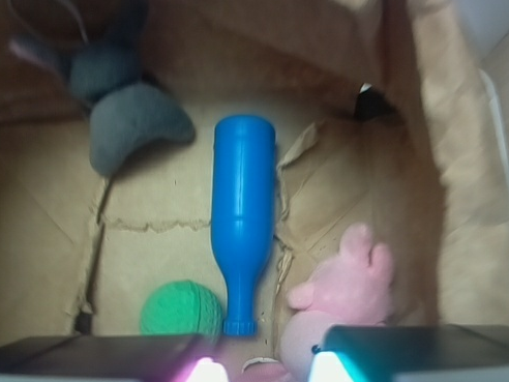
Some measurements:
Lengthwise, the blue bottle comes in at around one hundred twenty millimetres.
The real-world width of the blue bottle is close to thirty-four millimetres.
